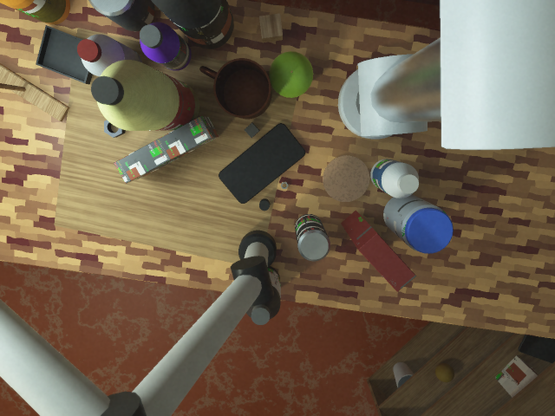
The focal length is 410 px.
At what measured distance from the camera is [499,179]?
777 mm

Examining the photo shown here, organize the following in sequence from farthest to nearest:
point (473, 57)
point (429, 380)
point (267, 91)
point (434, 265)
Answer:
point (429, 380), point (434, 265), point (267, 91), point (473, 57)

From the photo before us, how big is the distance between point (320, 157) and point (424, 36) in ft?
0.914

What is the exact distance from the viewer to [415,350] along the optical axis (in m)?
1.750

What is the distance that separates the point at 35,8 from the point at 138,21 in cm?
15.4

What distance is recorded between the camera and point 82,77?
74.2 cm

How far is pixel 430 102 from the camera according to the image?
0.353 metres

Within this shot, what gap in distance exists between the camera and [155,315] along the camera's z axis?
5.695 ft

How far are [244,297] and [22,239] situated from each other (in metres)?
0.523

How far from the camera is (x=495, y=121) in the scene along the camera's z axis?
23.5cm

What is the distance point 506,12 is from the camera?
220 millimetres

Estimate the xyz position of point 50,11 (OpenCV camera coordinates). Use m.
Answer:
(-0.374, -0.324, 0.679)

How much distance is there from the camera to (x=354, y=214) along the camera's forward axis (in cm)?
77.3

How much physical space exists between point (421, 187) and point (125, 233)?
576mm

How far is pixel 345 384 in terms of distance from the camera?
1794 millimetres

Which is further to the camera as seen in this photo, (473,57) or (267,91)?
(267,91)

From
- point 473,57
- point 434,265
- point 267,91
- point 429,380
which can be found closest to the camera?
point 473,57

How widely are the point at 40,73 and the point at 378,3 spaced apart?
3.963 feet

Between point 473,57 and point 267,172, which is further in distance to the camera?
point 267,172

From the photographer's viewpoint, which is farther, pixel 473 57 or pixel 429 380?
pixel 429 380

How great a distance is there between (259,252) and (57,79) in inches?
18.98

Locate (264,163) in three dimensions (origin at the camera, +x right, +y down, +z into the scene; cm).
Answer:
(-2.3, -8.3, 76.5)

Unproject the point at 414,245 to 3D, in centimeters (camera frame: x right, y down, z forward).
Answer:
(21.8, 6.0, 65.2)
